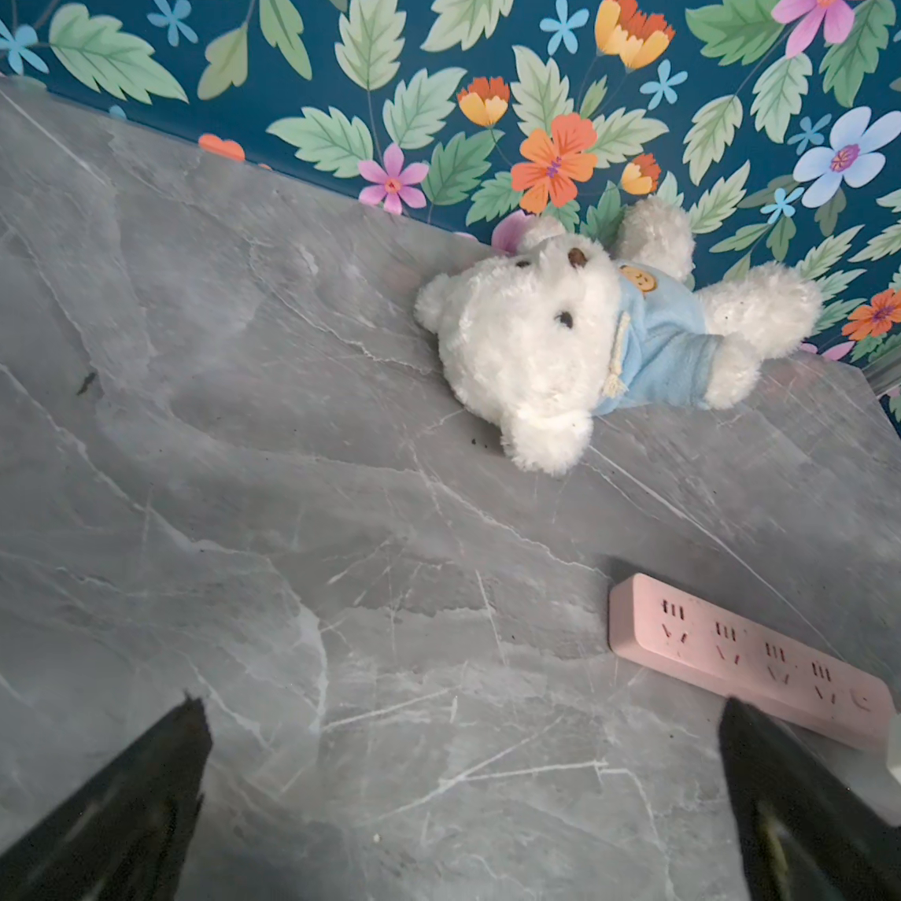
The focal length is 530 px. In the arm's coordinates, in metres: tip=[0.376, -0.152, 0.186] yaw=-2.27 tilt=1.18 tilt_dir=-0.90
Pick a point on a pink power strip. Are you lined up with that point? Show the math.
Pink power strip: pixel (674, 633)
Going straight down, the gripper lands at: (286, 809)
Error right in the image ≈ 0.203 m
Error up in the image ≈ 0.086 m
Image right, in the arm's axes = (cos(yaw), sin(yaw)) = (cos(-2.27), sin(-2.27)) = (-0.644, -0.765)
Image up, in the arm's axes = (-sin(yaw), cos(yaw)) = (0.765, -0.644)
Move = error right × image right + error up × image up = 0.203 × (-0.644, -0.765) + 0.086 × (0.765, -0.644) = (-0.065, -0.211) m
Target = tip + move = (0.376, -0.152) + (-0.065, -0.211) = (0.311, -0.363) m
Length of the move = √((-0.065)² + (-0.211)²) = 0.221 m
Lined up (within 0.02 m)? 0.221 ≥ 0.02, so no
